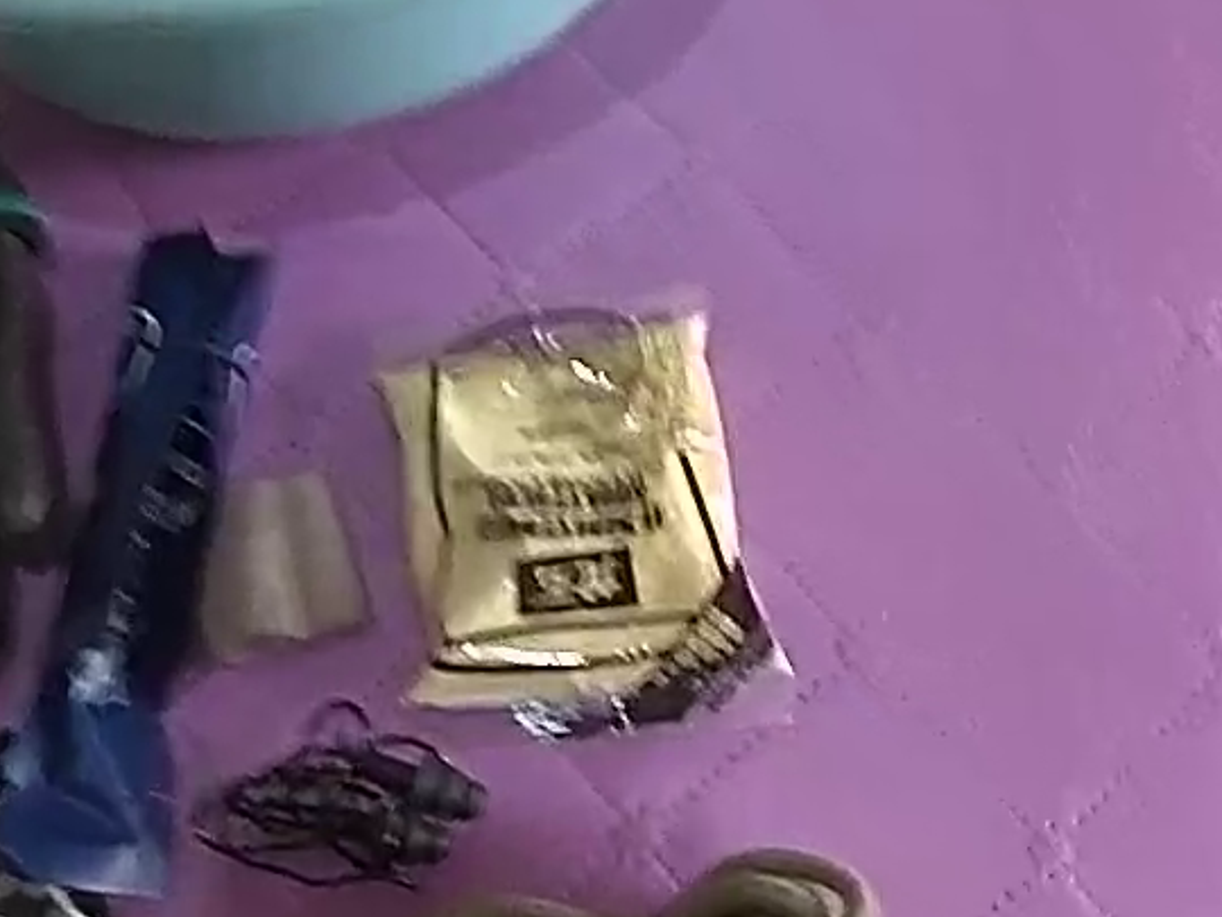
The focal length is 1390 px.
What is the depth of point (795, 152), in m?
0.343
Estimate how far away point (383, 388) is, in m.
0.305
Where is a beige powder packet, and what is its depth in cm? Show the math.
Location: (580, 578)
Edges: (407, 544), (735, 502)
Size in pixels = sqrt((735 - 407)^2 + (544 - 502)^2) = 331 px
Physical size: about 6.9 cm
Distance from the camera = focal length * physical size / size in pixels = 1390 * 6.9 / 331 = 29.0 cm
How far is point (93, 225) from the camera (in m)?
0.332
